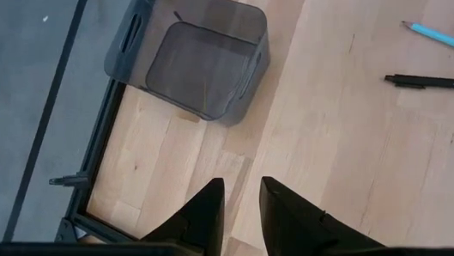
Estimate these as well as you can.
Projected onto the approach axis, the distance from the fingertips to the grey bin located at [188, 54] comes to 34.3 cm.
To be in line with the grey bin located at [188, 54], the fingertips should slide 5.3 cm to the left.
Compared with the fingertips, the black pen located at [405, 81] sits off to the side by 20.3 cm to the right.
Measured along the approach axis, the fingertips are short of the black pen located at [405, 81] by 22.0 cm.
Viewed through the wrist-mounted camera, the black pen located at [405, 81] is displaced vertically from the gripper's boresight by 1.5 cm up.
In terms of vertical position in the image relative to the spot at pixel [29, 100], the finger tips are further down.
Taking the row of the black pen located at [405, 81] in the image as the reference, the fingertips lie below it.
